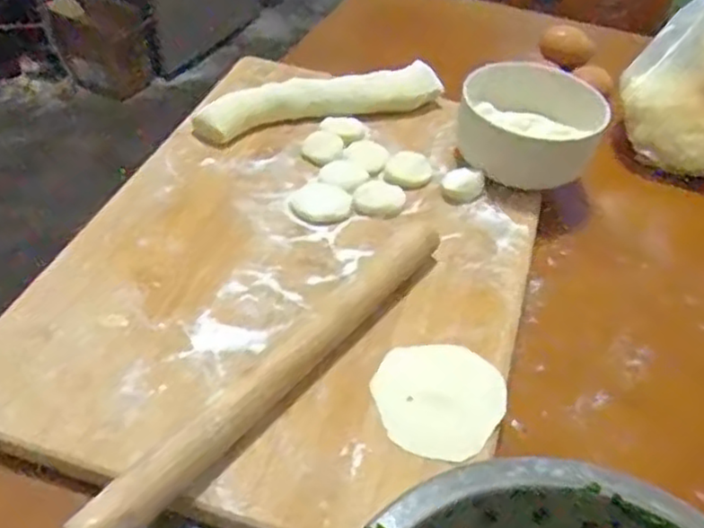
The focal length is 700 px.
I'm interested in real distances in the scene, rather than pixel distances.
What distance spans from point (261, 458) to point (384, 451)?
64 millimetres

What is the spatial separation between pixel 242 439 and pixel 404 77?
347 millimetres

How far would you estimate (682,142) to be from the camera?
0.56 metres

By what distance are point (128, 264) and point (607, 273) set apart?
1.087 feet

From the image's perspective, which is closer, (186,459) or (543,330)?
(186,459)

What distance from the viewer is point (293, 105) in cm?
56.1

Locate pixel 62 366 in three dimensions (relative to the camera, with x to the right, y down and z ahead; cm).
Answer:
(-16.2, 5.8, 39.1)

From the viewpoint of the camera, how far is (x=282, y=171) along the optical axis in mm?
532

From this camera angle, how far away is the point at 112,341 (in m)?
0.41

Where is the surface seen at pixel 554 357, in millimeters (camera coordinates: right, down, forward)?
(127, 59, 436)

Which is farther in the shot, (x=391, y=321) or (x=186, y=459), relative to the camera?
(x=391, y=321)

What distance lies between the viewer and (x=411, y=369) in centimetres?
40.0

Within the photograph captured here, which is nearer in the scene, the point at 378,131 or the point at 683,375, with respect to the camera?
the point at 683,375

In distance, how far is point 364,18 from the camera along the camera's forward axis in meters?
0.72

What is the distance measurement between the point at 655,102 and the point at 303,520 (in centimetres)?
42.7

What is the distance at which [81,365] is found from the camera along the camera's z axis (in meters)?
0.39

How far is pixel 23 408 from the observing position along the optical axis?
370 mm

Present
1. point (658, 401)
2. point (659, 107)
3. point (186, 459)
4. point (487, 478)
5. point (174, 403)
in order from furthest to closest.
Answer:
point (659, 107)
point (658, 401)
point (174, 403)
point (186, 459)
point (487, 478)

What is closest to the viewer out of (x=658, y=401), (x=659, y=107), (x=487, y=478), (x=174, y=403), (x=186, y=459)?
(x=487, y=478)

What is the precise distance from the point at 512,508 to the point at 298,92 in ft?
1.24

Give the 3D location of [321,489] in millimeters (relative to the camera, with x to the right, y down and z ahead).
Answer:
(-15, 112, 347)

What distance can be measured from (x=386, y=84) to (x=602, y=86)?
197mm

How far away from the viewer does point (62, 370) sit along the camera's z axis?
389 mm
